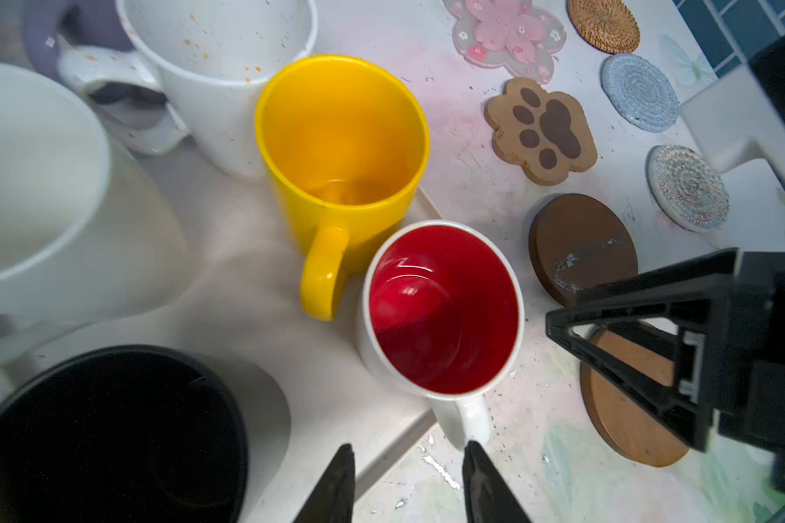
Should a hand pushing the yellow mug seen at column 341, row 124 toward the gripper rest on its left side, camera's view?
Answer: yes
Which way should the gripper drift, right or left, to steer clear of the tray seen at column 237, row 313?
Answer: right
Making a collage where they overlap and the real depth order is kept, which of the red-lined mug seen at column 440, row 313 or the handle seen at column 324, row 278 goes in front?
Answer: the handle
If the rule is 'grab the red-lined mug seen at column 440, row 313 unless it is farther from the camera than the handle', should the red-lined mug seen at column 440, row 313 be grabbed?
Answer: no
